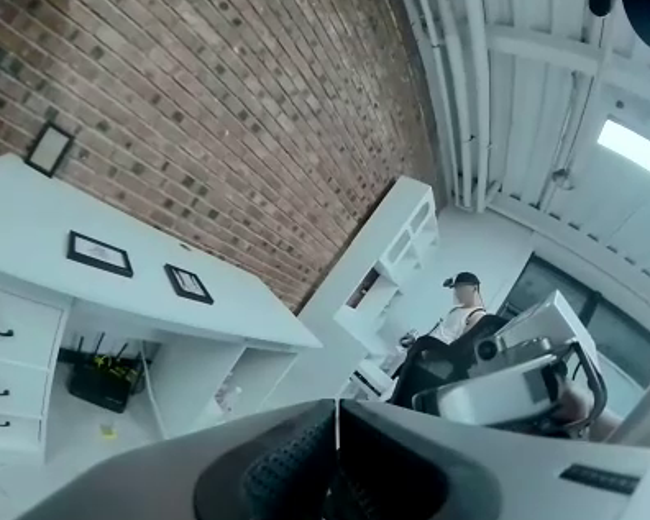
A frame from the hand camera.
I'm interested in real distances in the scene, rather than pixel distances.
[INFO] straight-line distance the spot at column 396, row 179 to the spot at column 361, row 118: 68.1 cm
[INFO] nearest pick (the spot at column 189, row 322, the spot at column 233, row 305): the spot at column 189, row 322
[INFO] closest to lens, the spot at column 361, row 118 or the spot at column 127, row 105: the spot at column 127, row 105
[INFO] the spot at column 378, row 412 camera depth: 8.9 cm
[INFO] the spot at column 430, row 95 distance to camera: 171.0 cm
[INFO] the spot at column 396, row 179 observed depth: 193.9 cm
